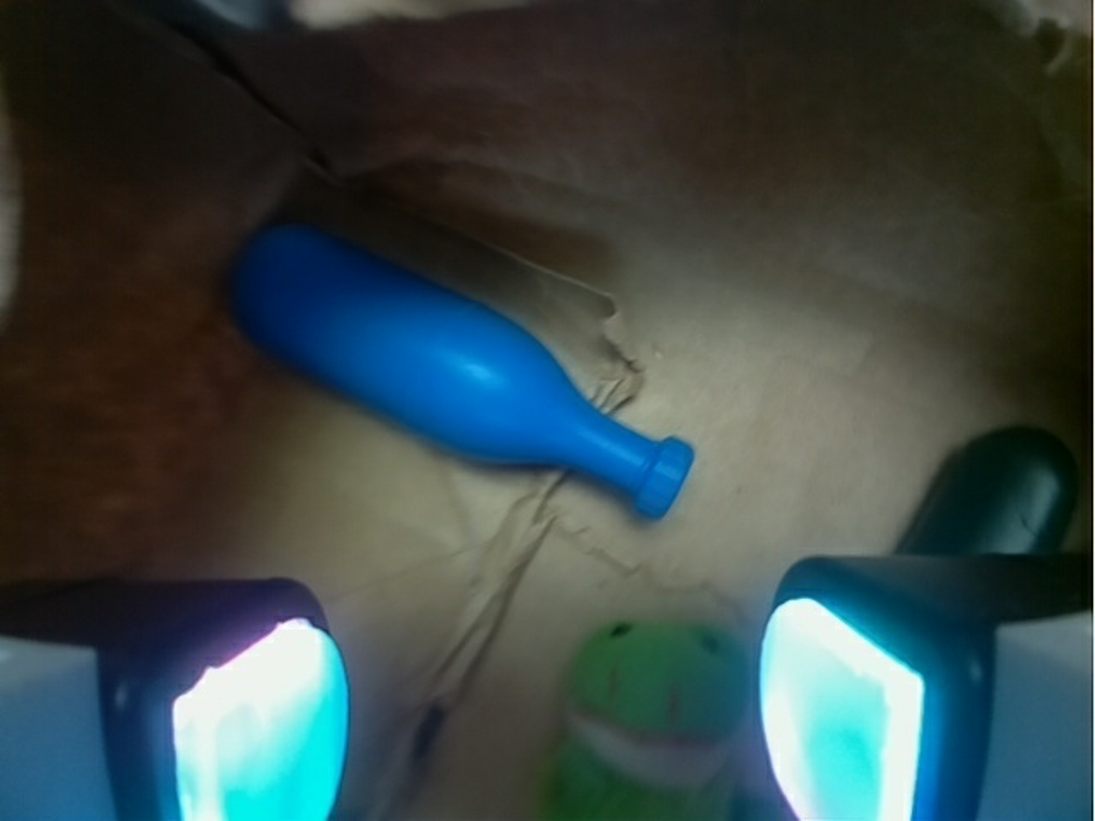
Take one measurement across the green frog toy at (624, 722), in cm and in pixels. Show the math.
Actual size ≈ 3.0 cm
Edges: (568, 714), (729, 738)
Size in the image = sqrt((729 - 568)^2 + (738 - 714)^2) = 163 px
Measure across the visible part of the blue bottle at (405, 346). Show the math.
Actual size ≈ 11.4 cm
Edges: (239, 263), (681, 484)
Size in the image = sqrt((681 - 239)^2 + (484 - 263)^2) = 494 px
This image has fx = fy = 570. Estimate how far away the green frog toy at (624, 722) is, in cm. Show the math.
Depth = focal length * actual size / size in the image = 570 * 3.0 / 163 = 10.5 cm
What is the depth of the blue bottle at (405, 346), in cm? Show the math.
Depth = focal length * actual size / size in the image = 570 * 11.4 / 494 = 13.2 cm
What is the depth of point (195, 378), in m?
0.146
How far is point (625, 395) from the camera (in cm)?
13.9
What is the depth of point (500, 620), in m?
0.138
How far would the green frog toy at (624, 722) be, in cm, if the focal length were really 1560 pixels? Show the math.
Depth = focal length * actual size / size in the image = 1560 * 3.0 / 163 = 28.7 cm
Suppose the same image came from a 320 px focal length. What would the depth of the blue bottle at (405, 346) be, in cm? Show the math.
Depth = focal length * actual size / size in the image = 320 * 11.4 / 494 = 7.4 cm
